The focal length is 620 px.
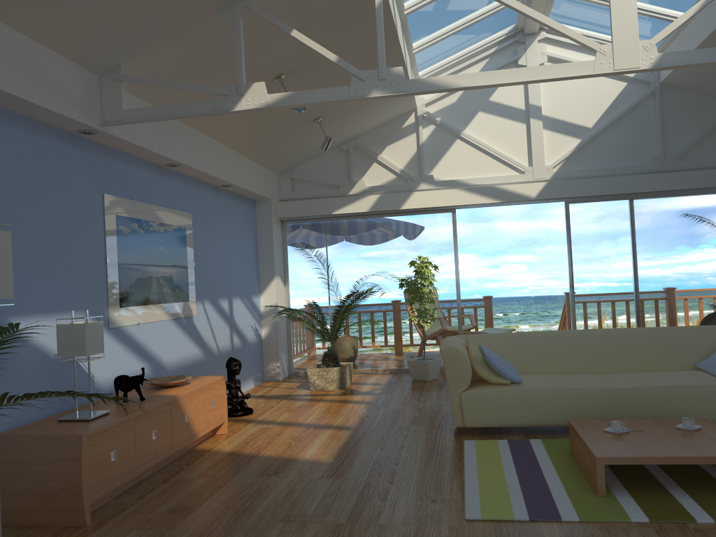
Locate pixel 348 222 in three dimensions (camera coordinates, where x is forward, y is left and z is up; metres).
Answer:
(7.81, 0.12, 0.58)

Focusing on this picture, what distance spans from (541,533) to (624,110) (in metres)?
5.86

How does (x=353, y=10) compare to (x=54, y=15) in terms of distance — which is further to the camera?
(x=353, y=10)

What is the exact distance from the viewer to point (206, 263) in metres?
6.01

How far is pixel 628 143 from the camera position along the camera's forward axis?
23.8 ft

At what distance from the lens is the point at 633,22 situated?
345cm

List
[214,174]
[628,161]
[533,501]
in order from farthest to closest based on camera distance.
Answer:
[628,161], [214,174], [533,501]

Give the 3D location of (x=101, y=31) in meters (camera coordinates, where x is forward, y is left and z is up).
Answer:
(3.56, 1.47, 1.36)

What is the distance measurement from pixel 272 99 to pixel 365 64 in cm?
213

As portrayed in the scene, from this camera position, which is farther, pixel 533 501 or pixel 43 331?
pixel 43 331

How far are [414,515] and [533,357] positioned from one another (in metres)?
2.31

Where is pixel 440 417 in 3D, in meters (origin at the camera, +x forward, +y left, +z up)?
(5.09, -0.68, -1.22)

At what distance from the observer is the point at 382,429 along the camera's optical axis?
187 inches

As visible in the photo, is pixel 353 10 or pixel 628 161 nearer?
pixel 353 10

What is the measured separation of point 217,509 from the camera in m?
3.22

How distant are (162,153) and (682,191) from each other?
5.69m

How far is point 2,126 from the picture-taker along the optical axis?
339 cm

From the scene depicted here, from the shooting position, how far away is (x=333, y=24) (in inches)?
184

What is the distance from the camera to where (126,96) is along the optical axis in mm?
4318

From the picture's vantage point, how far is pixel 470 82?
3.60m

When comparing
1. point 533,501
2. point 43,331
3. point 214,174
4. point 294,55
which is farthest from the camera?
point 214,174

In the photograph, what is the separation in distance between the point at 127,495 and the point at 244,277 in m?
3.70

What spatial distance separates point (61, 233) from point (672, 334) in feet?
14.7
